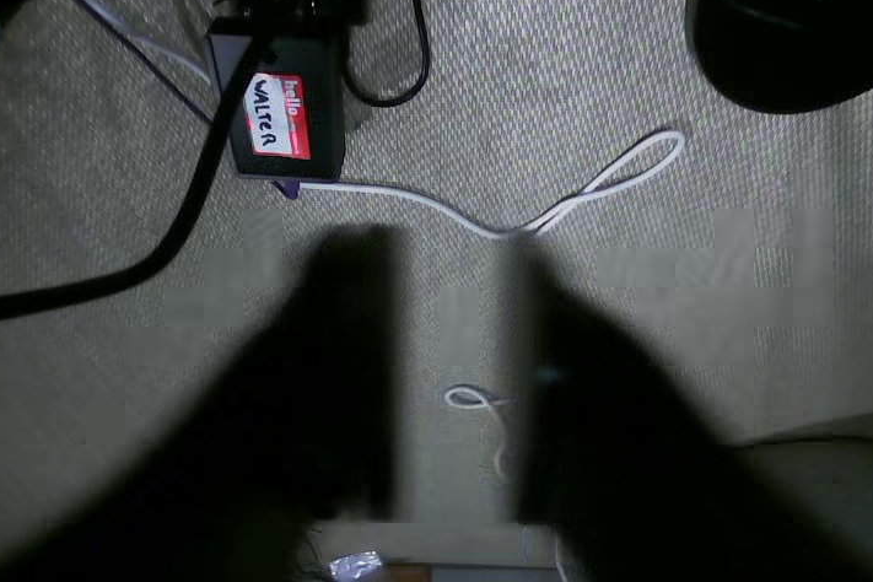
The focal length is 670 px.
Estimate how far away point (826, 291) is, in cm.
82.7
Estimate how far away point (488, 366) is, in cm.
92.0
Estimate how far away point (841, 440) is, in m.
1.060
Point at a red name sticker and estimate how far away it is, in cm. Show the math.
Location: (273, 101)
Opposite edges: (272, 74), (279, 154)
Apparent size = √((279 − 272)² + (154 − 74)²) = 80 px
Physical size ≈ 6.9 cm
Depth = focal length × physical size ÷ apparent size = 670 × 6.9 ÷ 80 = 57.8 cm
